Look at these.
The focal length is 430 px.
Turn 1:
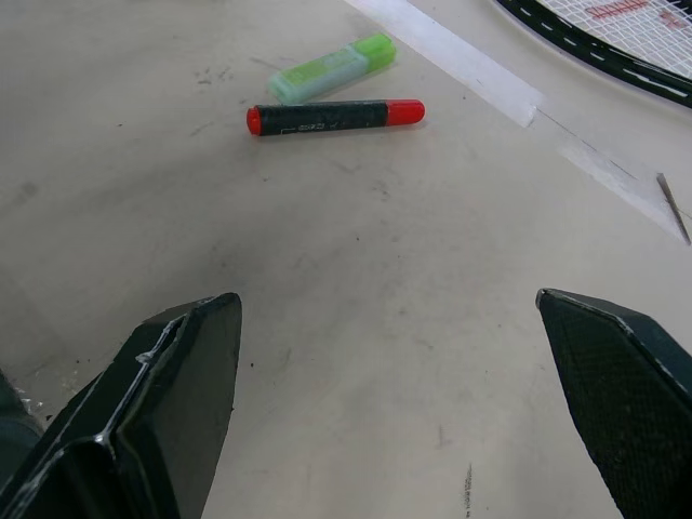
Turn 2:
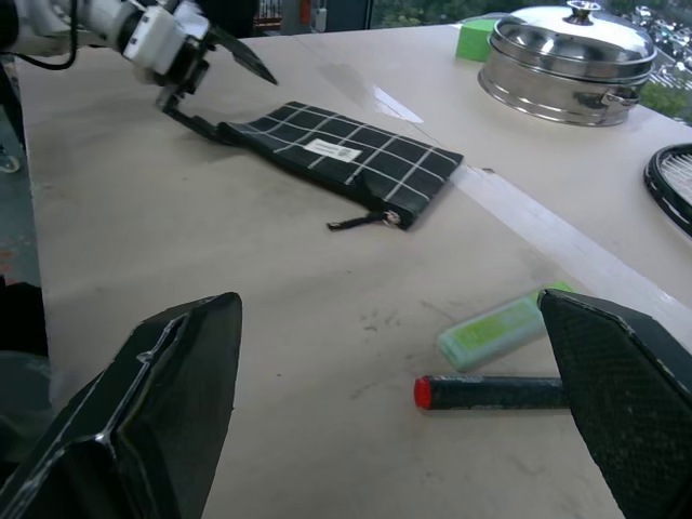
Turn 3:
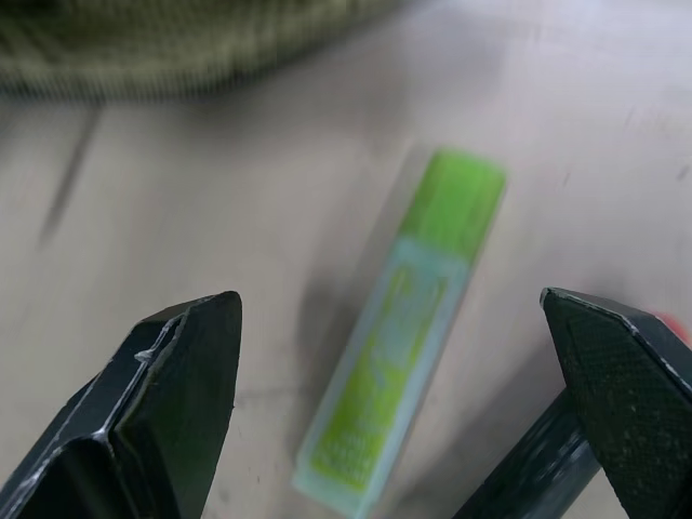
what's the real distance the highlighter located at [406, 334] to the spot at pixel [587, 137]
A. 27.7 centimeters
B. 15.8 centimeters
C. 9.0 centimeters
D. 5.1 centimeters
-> C
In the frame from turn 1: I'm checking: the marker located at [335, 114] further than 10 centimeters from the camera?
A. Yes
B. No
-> A
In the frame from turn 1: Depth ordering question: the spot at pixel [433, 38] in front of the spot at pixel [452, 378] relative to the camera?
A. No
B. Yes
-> A
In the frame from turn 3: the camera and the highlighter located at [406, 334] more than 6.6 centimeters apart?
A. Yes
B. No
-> A
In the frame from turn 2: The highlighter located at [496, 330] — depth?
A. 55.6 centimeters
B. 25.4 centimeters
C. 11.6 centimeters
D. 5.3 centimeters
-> B
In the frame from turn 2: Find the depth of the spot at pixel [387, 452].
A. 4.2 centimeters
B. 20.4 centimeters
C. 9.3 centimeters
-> B
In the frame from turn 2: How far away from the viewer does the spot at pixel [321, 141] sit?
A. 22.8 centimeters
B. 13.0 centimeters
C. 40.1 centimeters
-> C
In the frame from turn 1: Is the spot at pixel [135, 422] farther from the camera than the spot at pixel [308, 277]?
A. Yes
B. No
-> B
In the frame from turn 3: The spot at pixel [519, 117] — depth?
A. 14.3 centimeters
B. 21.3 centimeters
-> A
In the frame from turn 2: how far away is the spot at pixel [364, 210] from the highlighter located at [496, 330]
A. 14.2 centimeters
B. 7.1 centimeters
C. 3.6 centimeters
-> A
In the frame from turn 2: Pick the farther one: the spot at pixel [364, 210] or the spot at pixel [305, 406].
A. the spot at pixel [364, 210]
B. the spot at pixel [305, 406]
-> A
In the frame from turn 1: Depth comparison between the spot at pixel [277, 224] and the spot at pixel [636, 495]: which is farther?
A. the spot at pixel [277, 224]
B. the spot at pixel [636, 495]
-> A
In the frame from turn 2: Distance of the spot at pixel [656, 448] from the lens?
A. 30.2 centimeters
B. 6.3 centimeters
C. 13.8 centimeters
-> B
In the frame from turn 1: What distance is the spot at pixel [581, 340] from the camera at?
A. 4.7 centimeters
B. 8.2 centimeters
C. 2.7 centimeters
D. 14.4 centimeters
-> B
